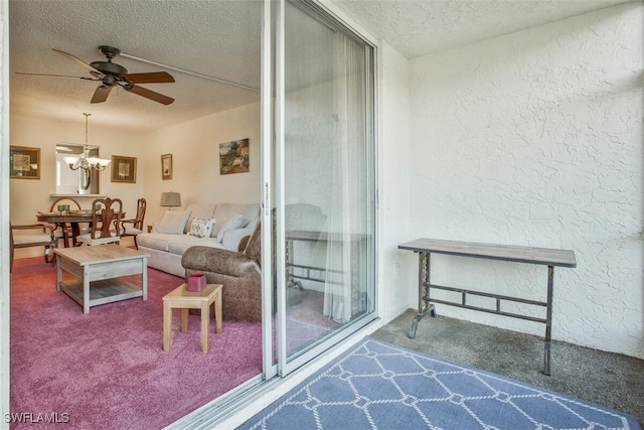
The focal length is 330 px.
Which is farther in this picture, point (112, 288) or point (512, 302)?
point (112, 288)

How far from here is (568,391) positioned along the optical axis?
73.5 inches

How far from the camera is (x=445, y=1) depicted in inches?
87.0

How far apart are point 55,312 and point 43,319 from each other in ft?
0.54

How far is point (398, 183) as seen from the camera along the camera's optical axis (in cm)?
302

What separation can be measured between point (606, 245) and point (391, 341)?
1.67 m

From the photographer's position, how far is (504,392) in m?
1.84

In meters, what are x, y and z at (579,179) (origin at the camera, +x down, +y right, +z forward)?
(-0.26, 1.88, 2.42)

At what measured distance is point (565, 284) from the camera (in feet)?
8.17

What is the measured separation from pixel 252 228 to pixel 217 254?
128 cm

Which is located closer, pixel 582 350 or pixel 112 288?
pixel 582 350

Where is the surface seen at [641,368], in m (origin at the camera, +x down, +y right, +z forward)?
(0.98, 2.04, 2.12)

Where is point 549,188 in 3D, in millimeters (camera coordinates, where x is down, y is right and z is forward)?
(-200, 1740, 2527)

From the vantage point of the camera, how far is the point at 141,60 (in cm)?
338

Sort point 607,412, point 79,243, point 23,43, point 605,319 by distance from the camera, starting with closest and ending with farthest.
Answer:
point 607,412 < point 605,319 < point 23,43 < point 79,243

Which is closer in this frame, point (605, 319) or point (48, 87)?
point (605, 319)

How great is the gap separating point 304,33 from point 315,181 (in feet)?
3.10

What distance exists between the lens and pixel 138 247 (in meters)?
5.13

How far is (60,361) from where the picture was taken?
2.13m

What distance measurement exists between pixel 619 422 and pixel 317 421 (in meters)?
1.46

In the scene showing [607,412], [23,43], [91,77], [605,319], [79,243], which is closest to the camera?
[607,412]

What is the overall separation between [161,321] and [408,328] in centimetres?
208

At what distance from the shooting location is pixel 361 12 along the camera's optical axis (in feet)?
7.65
